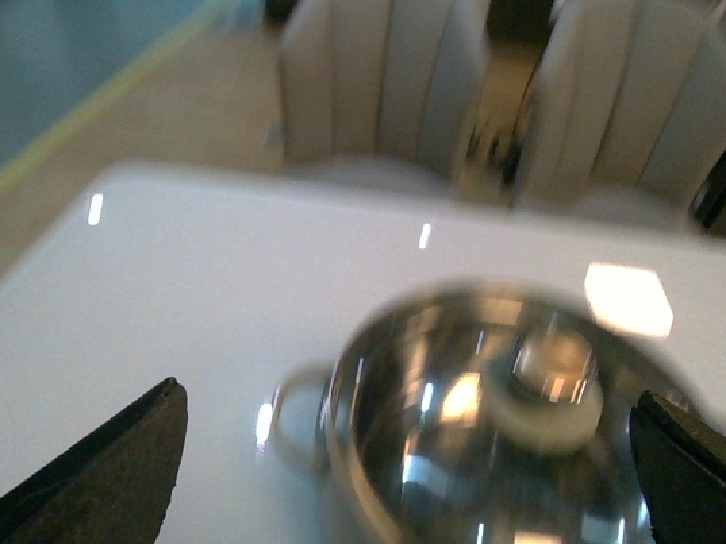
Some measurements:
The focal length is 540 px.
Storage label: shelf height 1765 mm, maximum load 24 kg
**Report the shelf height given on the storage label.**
The shelf height is 1765 mm.

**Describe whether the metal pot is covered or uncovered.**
The pot is covered with a lid.

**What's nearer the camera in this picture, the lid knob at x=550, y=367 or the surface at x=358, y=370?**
lid knob at x=550, y=367

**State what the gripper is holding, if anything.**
Nothing

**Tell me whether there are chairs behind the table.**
Yes, there are chairs on the far side of the table.

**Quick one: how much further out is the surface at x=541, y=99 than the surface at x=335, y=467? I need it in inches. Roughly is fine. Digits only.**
36

